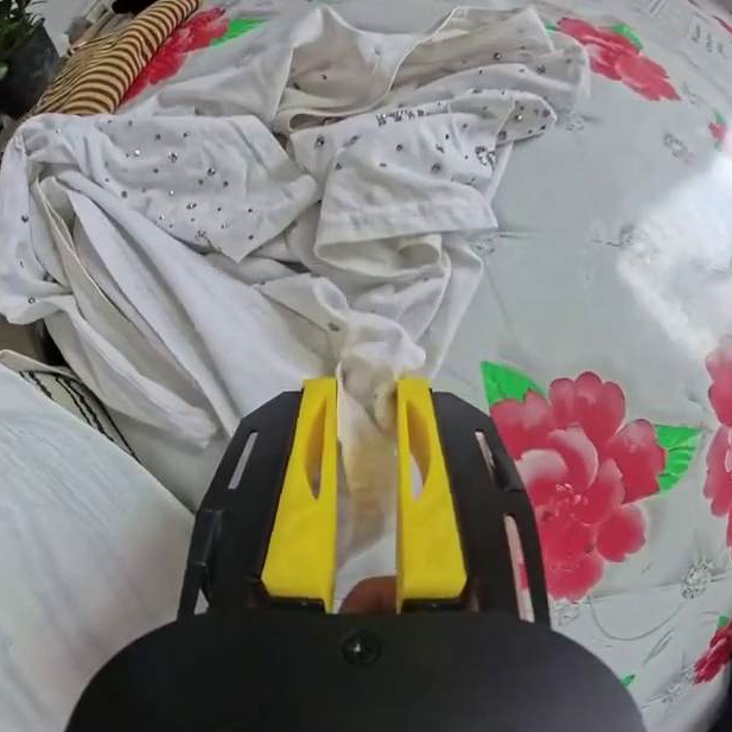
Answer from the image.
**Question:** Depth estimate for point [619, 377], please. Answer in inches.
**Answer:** Close to 5.9 in.

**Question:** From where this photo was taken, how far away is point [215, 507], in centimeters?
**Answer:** 7.0 cm or so.

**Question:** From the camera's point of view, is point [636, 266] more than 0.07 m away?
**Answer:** Yes.

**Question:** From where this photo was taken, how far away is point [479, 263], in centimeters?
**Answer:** I'd estimate 16.7 cm.

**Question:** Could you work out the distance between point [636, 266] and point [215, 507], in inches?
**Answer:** Looks like 9.2 in.

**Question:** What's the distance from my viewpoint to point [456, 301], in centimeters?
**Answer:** 16.7 cm, roughly.

